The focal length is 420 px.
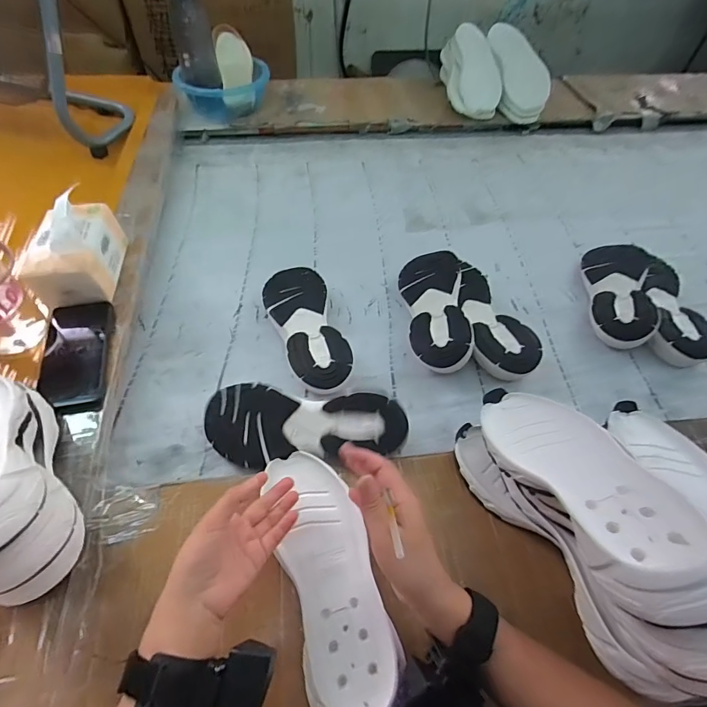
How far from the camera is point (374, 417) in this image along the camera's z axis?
50.0cm

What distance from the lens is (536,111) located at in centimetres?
105.9

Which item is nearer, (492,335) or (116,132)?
(492,335)

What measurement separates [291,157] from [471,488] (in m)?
0.836

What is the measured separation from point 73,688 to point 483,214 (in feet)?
3.093

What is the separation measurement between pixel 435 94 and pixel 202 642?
1273 mm

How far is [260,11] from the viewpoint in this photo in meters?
1.680

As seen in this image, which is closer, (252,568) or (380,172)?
(252,568)

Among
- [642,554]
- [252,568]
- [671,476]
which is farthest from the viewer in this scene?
[671,476]

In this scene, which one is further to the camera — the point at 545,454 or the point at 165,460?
the point at 165,460

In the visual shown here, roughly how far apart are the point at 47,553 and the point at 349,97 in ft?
3.761

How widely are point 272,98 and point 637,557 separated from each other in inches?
46.85

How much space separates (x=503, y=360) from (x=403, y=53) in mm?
2049

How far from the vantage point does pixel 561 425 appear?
0.425 metres

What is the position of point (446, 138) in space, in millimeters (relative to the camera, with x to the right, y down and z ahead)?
(240, -553, 1078)

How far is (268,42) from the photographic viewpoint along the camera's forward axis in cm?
175.3

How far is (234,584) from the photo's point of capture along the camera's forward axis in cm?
34.0

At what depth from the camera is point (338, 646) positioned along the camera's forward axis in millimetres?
381

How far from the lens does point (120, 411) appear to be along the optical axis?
579mm

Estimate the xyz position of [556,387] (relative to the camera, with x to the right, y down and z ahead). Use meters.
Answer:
(0.306, 0.052, 0.631)

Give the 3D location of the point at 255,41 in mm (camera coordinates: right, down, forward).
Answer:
(-410, -1303, 1748)

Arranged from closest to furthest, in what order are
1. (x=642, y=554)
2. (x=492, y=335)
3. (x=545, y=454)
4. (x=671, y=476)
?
1. (x=642, y=554)
2. (x=545, y=454)
3. (x=671, y=476)
4. (x=492, y=335)

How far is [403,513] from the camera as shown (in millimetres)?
347
